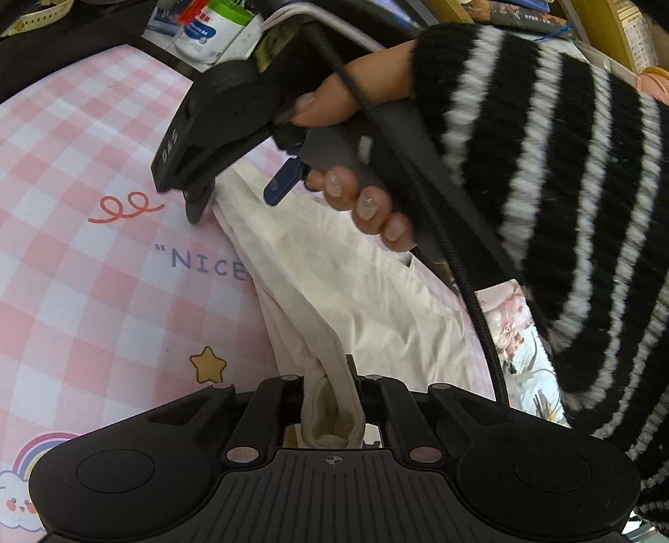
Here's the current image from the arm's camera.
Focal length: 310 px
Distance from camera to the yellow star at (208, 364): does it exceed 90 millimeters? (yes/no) Yes
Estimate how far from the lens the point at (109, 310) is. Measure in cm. ~14.7 centimeters
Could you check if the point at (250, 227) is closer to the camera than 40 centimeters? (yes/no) Yes
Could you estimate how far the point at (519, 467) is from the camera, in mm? ~49 millimeters
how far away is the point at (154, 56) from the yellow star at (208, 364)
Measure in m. ~0.424 meters
